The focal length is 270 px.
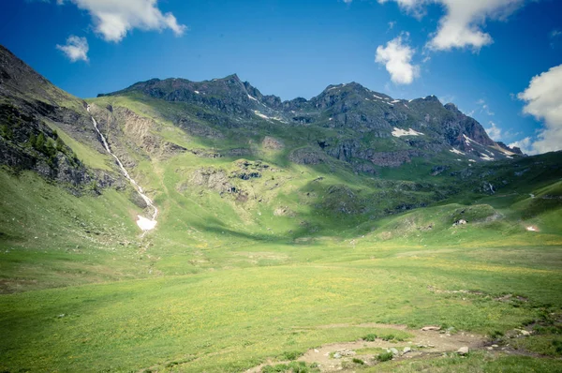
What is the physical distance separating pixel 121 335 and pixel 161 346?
744cm

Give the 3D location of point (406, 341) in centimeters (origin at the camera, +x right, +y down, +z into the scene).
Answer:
(1051, 1303, 2244)

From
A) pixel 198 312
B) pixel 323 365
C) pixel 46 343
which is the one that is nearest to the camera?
pixel 323 365

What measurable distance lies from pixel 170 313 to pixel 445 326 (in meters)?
33.1

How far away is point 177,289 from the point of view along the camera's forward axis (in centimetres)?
5250

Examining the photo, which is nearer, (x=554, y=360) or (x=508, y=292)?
(x=554, y=360)

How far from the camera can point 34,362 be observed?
898 inches

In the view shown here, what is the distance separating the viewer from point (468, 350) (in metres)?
18.2

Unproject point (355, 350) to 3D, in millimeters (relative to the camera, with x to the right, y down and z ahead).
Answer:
(5813, 12760, 20844)

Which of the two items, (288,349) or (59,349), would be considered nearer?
(288,349)

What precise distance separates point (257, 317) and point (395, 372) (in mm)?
20843

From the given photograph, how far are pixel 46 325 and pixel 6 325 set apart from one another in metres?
4.23

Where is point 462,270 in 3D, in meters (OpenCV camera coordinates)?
(36.59, 16.93, 53.91)

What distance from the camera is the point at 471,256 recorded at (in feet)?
229

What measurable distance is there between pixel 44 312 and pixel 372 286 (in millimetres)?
49346

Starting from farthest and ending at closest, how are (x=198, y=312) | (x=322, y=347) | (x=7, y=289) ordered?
(x=7, y=289)
(x=198, y=312)
(x=322, y=347)

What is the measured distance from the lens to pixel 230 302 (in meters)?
40.4

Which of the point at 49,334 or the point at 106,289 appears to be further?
the point at 106,289

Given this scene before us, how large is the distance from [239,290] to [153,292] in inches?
699

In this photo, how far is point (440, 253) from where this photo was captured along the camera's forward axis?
79625 millimetres

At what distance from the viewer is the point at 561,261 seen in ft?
181

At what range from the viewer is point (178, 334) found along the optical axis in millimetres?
29391

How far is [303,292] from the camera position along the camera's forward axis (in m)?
42.9
